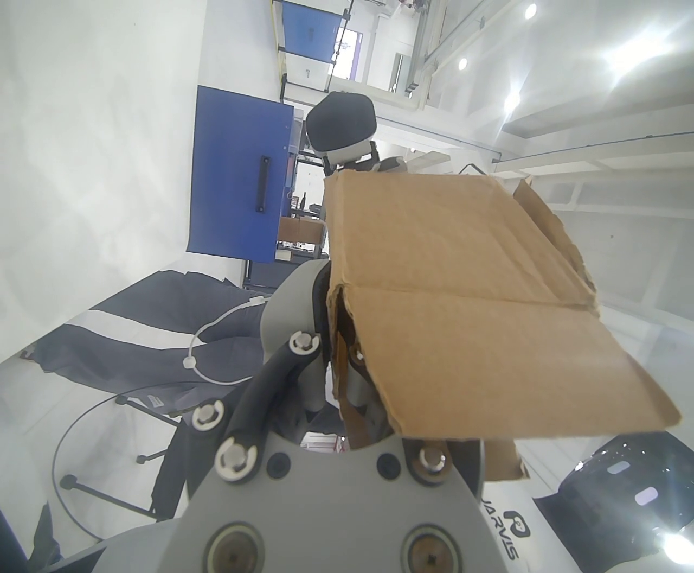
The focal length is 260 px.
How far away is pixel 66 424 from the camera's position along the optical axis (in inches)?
41.12

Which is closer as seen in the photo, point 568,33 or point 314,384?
point 314,384

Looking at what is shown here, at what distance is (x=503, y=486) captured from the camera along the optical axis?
34.4cm

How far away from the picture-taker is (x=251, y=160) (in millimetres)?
639

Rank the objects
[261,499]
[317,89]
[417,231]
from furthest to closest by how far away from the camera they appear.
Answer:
[317,89]
[417,231]
[261,499]

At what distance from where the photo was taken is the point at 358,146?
21.5 cm

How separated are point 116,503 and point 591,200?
6.41 metres

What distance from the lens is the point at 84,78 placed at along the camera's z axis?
230mm

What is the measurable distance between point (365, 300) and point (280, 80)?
21.661ft

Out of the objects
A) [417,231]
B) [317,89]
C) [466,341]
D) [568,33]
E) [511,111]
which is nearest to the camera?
[466,341]

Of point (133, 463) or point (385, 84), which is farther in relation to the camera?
point (385, 84)

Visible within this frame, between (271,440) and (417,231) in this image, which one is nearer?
(271,440)

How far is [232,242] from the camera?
0.70m

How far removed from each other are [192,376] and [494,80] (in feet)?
22.76

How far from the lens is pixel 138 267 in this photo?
39.1 cm

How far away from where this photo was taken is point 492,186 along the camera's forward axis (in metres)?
0.12

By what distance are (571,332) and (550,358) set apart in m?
0.01

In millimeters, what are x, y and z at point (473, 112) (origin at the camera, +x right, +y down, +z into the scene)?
(3006, -3836, 5514)

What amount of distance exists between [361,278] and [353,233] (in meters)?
0.02

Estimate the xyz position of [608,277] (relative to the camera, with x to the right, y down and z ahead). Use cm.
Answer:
(410.5, -13.5, 367.5)

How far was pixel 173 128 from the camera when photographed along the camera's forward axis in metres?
0.43

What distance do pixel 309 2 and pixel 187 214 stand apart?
4.76m

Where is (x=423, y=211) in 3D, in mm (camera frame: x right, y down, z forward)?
(35, -31, 106)
